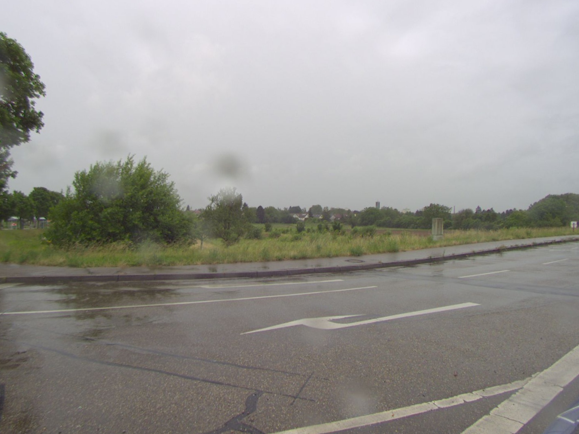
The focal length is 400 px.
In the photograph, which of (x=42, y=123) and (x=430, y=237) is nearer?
(x=42, y=123)

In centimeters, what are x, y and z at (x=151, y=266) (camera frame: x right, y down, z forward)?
(-462, 159, 1315)

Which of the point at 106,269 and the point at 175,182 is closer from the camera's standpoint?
the point at 106,269

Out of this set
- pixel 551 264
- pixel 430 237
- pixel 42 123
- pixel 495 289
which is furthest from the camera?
pixel 430 237

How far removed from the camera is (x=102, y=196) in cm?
2037

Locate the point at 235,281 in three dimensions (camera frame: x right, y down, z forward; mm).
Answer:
(-1421, 1640, 10530)

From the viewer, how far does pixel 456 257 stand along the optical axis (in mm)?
17523

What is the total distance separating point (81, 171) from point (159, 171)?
14.1ft

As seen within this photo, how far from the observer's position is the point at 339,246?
18022mm

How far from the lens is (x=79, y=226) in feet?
65.4

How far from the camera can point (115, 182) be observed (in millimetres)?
21618

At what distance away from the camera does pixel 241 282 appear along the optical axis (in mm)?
10295

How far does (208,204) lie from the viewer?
48.3 meters

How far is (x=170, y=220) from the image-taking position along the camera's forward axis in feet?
69.7

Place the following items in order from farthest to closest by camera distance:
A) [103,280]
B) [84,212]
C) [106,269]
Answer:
[84,212], [106,269], [103,280]

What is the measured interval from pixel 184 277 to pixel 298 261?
4537 millimetres

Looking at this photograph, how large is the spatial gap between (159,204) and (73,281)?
12281mm

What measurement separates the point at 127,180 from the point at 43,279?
1062cm

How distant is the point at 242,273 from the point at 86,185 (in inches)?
548

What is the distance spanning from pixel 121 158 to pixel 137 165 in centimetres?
293

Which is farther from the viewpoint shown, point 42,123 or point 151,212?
point 151,212

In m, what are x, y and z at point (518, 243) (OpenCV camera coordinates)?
(12.54, 1.41, 23.91)

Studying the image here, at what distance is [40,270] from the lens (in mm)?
11334
